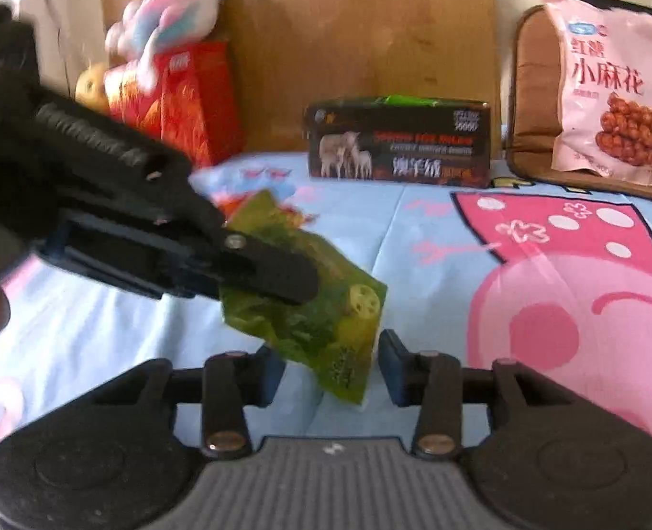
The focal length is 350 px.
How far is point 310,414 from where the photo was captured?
0.463 feet

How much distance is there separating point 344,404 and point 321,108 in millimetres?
307

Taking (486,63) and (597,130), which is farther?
(486,63)

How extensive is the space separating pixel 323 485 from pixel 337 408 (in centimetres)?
9.9

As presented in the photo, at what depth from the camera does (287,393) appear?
5.99 inches

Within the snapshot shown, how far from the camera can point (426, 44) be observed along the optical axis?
1.330 ft

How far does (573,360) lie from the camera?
13.8 centimetres

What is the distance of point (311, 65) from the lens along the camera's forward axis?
477 millimetres

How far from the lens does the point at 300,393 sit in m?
0.151

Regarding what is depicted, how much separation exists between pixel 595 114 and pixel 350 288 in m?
0.382

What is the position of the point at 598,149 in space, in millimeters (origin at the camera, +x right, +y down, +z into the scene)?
(324, -135, 316)

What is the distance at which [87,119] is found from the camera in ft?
0.222

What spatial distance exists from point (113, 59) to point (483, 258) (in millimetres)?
782

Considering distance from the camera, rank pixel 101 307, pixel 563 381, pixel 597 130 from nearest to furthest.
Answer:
pixel 563 381
pixel 101 307
pixel 597 130

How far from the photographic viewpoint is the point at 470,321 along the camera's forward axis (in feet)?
0.569

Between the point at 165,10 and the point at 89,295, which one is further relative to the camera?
the point at 165,10

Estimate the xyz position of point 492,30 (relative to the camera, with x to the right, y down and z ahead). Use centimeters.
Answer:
(22.0, -30.8, 35.8)

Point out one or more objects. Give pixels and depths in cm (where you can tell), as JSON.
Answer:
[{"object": "pink snack bag", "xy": [620, 91]}, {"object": "dark box", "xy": [400, 144], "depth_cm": 33.8}, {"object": "brown cushion", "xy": [532, 105], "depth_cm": 39.4}]
